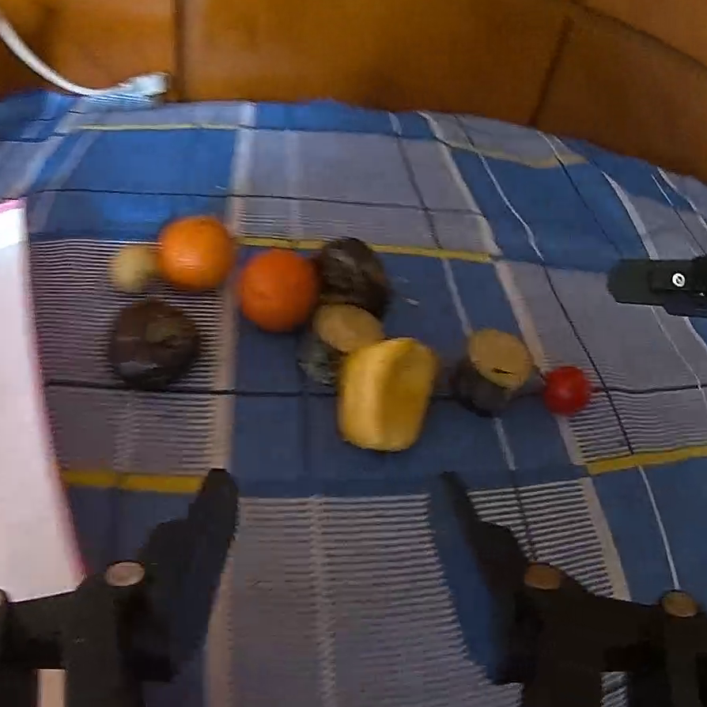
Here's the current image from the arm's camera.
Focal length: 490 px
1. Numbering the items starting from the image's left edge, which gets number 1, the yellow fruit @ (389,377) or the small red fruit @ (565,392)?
the yellow fruit
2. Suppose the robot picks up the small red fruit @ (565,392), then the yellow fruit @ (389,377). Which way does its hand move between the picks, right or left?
left
